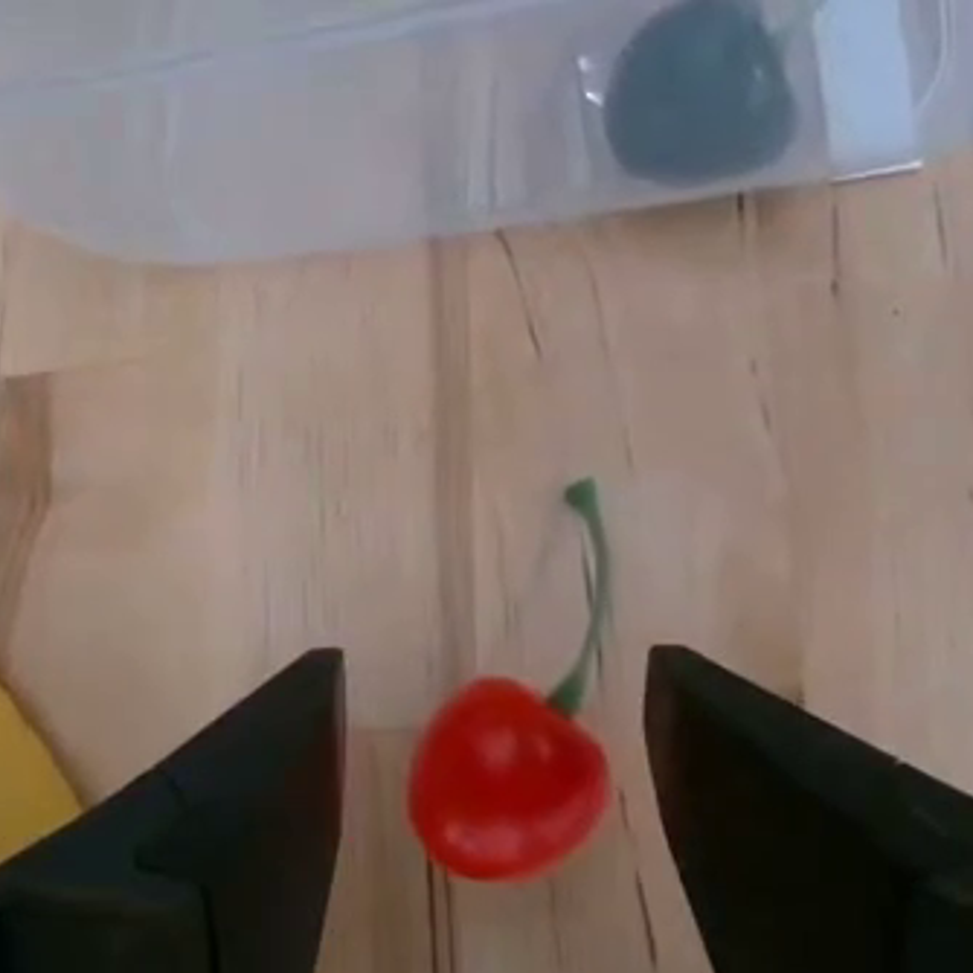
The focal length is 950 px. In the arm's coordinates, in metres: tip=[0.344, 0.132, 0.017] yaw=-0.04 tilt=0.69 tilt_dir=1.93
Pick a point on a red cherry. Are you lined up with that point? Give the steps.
Red cherry: pixel (509, 776)
Spot straight below the gripper: (524, 696)
Error right in the picture ≈ -0.002 m
Error up in the picture ≈ -0.010 m
Picture right, in the arm's axes = (cos(yaw), sin(yaw)) = (cos(-0.04), sin(-0.04)) = (0.999, -0.040)
Picture up, in the arm's axes = (-sin(yaw), cos(yaw)) = (0.040, 0.999)
Move = error right × picture right + error up × picture up = -0.002 × (0.999, -0.040) + (-0.010) × (0.040, 0.999) = (-0.002, -0.010) m
Goal = tip + move = (0.344, 0.132) + (-0.002, -0.010) = (0.342, 0.122) m
Distance to move = √((-0.002)² + (-0.010)²) = 0.010 m
Lined up (within 0.02 m)? 0.010 < 0.02, so yes
